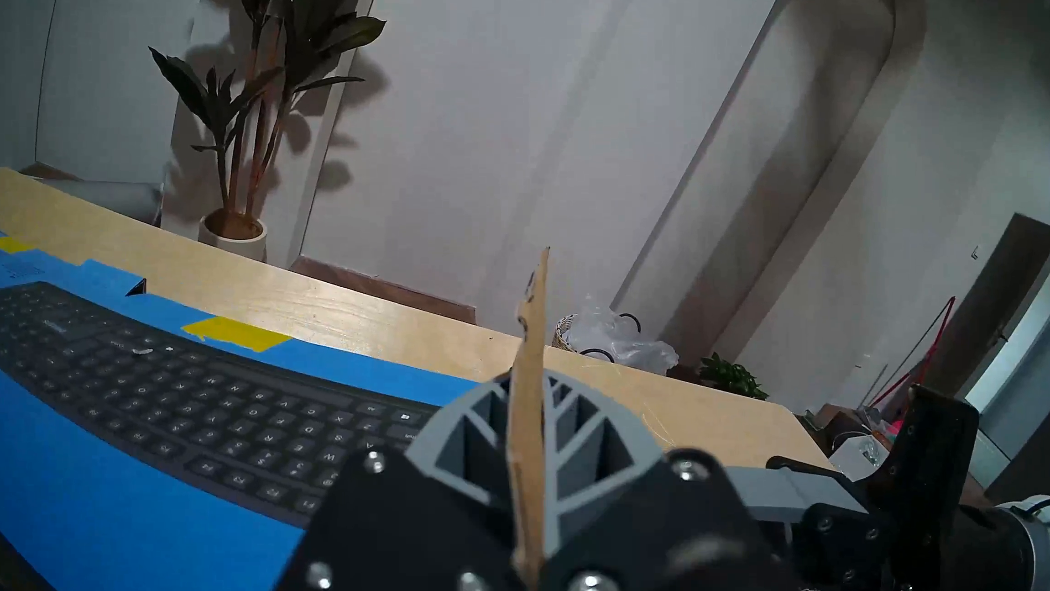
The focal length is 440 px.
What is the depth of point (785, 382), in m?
2.338
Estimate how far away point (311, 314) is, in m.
0.441
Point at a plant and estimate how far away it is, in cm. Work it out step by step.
Location: (732, 378)
Endpoints: (700, 363), (767, 396)
Size in the image = sqrt((767 - 700)^2 + (396 - 363)^2) = 75 px
True size ≈ 34.3 cm
Distance from the camera = focal length * true size / size in the image = 440 * 34.3 / 75 = 201.2 cm
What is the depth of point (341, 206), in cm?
176.9
